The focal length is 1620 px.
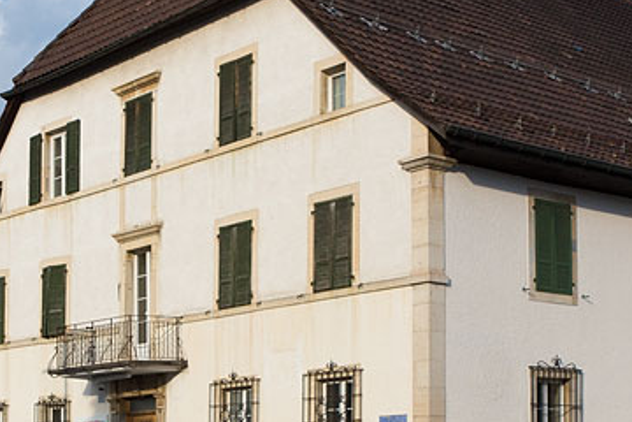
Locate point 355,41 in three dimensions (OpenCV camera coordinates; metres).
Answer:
(0.63, -2.71, 25.81)

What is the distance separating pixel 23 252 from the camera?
34.1 m

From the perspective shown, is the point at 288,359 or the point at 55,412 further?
the point at 55,412

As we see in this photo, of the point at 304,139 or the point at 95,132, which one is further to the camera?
the point at 95,132

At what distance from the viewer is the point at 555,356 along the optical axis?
25492 millimetres

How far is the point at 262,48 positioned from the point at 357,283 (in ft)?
16.3

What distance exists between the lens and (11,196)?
1377 inches

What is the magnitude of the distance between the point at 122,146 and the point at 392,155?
824cm

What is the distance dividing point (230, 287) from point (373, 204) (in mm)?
3892

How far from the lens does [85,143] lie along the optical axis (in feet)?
107

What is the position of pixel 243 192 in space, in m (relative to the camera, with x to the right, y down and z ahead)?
(-1.26, -0.32, 27.91)

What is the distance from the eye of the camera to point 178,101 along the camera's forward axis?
29859mm

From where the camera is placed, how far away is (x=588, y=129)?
1064 inches

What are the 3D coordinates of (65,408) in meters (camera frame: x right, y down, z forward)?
(-5.00, 3.95, 32.18)

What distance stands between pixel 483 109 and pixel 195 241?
6.36 meters

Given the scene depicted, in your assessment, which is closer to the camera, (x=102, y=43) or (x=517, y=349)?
(x=517, y=349)

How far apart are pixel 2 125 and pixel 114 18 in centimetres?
464

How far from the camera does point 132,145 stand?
102ft

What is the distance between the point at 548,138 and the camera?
25534 mm

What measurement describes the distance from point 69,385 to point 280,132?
318 inches

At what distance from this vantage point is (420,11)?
1131 inches
